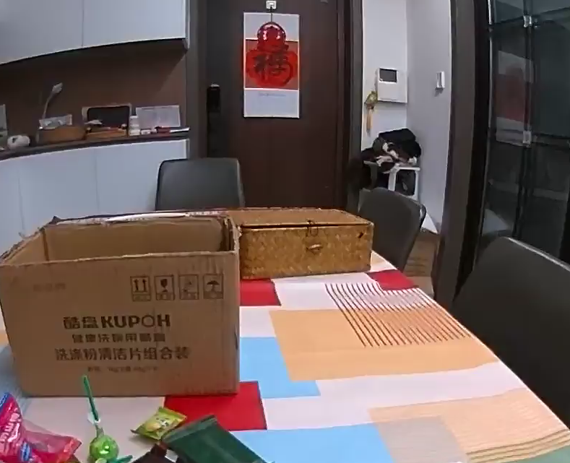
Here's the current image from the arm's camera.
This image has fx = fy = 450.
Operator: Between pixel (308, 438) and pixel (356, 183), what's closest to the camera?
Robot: pixel (308, 438)
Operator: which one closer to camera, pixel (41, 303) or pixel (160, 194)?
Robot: pixel (41, 303)
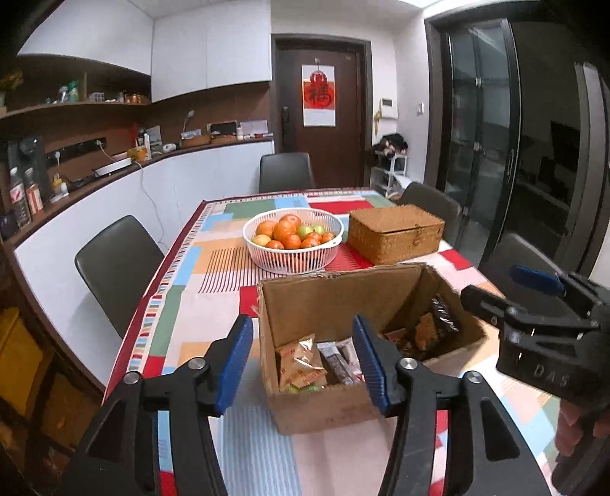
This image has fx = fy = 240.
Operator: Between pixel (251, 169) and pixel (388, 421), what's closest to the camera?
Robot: pixel (388, 421)
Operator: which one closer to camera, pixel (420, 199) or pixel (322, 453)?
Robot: pixel (322, 453)
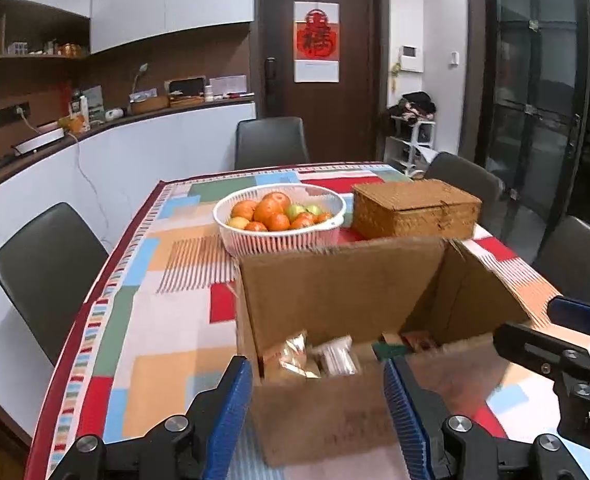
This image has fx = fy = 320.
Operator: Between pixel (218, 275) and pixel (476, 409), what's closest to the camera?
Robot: pixel (476, 409)
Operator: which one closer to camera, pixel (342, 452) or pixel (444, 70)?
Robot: pixel (342, 452)
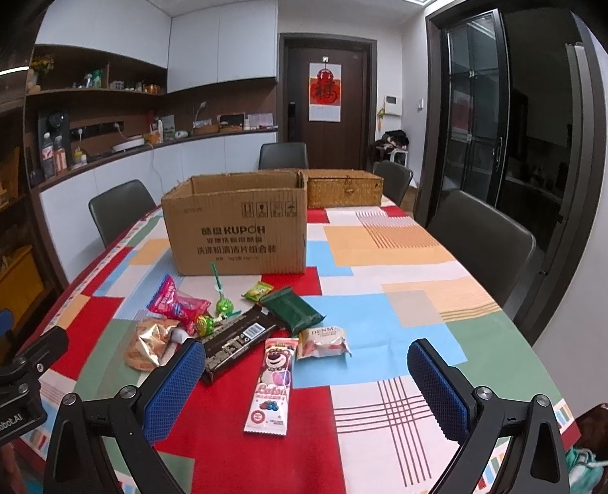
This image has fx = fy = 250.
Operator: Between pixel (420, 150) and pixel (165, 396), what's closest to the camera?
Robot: pixel (165, 396)
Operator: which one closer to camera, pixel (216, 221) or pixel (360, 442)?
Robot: pixel (360, 442)
